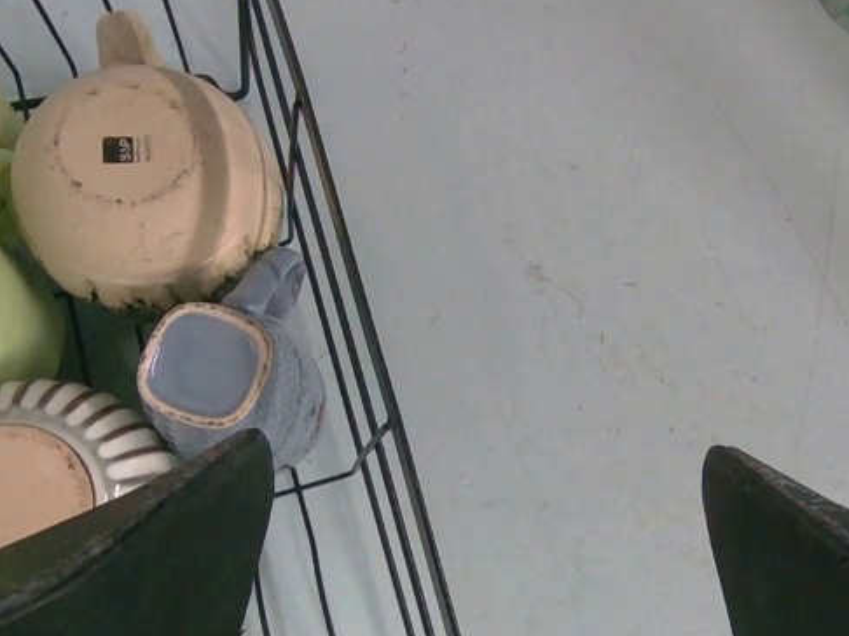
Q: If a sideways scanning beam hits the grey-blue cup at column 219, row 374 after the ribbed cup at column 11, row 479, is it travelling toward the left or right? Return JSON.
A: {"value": "right"}
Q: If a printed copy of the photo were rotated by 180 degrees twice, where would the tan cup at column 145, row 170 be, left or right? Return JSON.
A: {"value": "left"}
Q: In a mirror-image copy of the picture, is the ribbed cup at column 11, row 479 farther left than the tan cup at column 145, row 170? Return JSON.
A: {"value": "no"}
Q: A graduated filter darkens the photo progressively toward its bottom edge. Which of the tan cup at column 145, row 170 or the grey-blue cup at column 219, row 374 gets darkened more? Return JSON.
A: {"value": "the grey-blue cup"}
